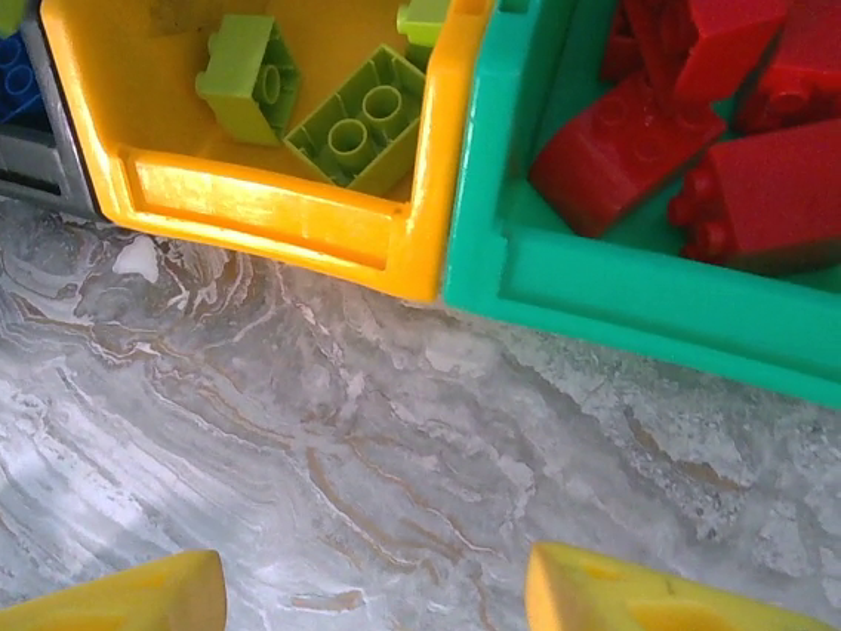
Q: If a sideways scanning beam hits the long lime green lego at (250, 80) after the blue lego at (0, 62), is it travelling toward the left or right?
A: right
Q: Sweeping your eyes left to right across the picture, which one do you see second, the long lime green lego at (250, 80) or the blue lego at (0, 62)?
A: the long lime green lego
